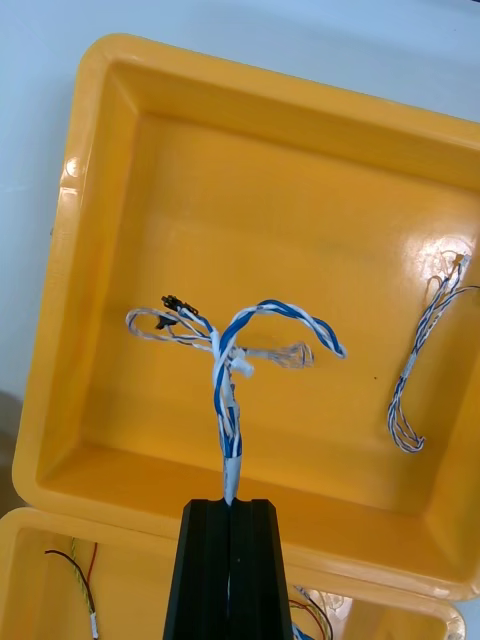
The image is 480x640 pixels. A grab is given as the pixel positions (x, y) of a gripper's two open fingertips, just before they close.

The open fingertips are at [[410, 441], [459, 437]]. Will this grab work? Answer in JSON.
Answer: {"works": false, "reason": "finger_hits_object"}

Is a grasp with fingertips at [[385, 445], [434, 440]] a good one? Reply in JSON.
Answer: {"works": true}

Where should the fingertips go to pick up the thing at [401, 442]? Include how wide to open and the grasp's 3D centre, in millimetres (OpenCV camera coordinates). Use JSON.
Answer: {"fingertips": [[408, 424], [411, 460]], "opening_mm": 32, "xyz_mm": [147, 101, 322]}

